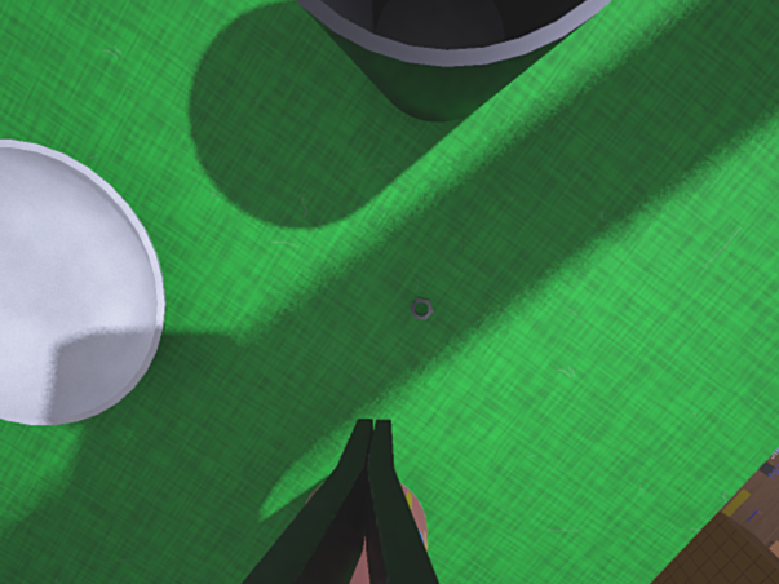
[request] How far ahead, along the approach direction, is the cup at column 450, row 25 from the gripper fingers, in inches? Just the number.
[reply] 2.7
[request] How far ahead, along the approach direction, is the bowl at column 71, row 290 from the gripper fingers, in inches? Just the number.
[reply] 3.1
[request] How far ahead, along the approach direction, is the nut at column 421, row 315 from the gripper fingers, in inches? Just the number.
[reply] 2.8
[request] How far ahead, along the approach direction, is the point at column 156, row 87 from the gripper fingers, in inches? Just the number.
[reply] 3.1
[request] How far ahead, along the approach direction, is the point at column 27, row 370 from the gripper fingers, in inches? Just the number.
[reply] 2.8
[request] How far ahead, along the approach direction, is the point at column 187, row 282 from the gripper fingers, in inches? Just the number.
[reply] 3.2
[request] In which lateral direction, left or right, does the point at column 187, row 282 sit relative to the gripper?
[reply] left
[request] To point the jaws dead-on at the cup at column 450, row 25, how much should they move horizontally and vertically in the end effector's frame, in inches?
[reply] right by 1.1, then up by 6.0
